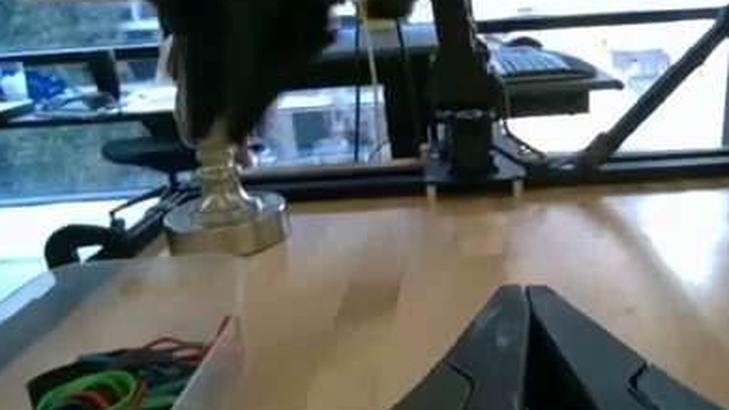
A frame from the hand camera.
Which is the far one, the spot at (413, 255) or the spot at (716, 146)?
spot at (716, 146)
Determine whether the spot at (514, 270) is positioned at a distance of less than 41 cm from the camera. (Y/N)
N.
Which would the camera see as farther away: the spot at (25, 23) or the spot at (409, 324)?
spot at (25, 23)
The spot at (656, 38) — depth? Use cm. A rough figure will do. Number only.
291
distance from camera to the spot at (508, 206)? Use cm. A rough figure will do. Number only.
68
